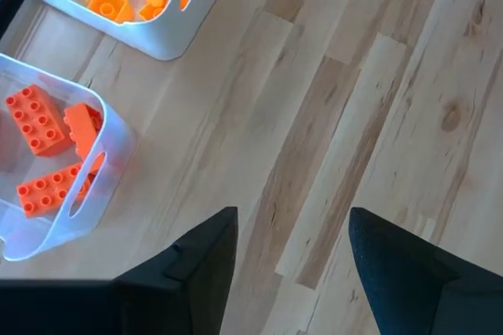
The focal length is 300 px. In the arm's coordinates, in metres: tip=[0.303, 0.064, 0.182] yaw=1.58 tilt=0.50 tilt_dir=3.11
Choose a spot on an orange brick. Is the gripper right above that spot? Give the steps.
Orange brick: pixel (32, 107)
Spot straight below the gripper: (279, 219)
Offset right in the picture ≈ -0.230 m
Offset up in the picture ≈ 0.103 m
Picture right, in the arm's axes = (cos(yaw), sin(yaw)) = (cos(1.58), sin(1.58)) = (-0.009, 1.000)
Picture up, in the arm's axes = (-sin(yaw), cos(yaw)) = (-1.000, -0.009)
Move = offset right × picture right + offset up × picture up = -0.230 × (-0.009, 1.000) + 0.103 × (-1.000, -0.009) = (-0.101, -0.231) m
Target = tip + move = (0.303, 0.064) + (-0.101, -0.231) = (0.202, -0.167) m
Distance to move = √((-0.101)² + (-0.231)²) = 0.252 m
Lined up (within 0.02 m)? 0.252 ≥ 0.02, so no
